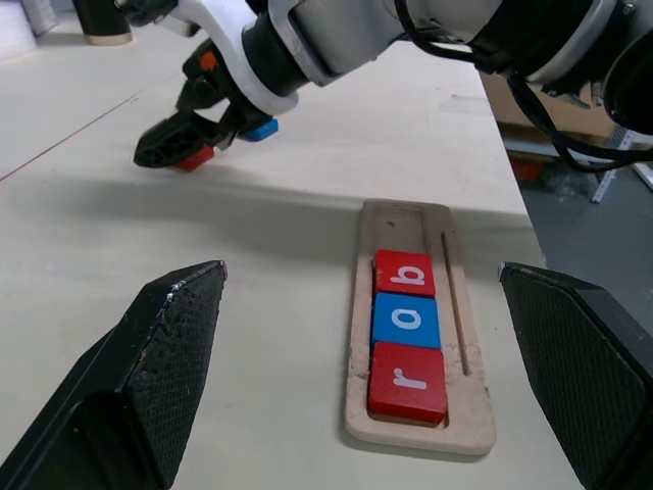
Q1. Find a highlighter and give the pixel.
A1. can't see any highlighter

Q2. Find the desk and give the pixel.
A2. (256, 254)

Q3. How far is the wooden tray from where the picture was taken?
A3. 0.193 meters

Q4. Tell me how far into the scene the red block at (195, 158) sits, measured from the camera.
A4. 0.312 meters

